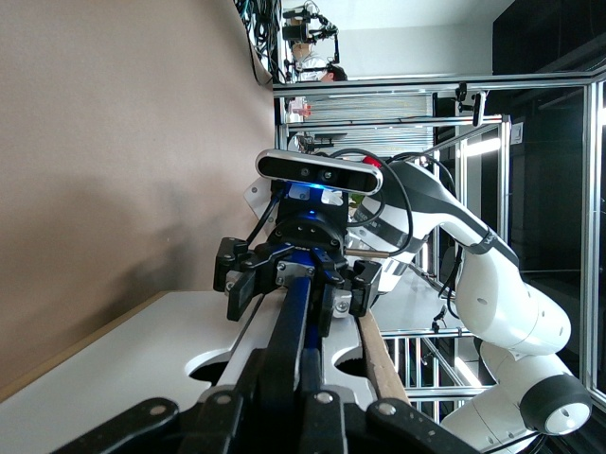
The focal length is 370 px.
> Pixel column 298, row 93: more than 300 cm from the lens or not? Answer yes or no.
no
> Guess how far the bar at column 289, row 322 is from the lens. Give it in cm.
15.6 cm.
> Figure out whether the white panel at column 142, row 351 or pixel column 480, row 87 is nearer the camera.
The white panel at column 142, row 351 is nearer the lens.
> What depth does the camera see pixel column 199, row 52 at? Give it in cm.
It's 53.9 cm away.
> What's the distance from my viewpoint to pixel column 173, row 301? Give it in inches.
It's about 13.2 in away.
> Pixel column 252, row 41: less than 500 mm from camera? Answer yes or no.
no
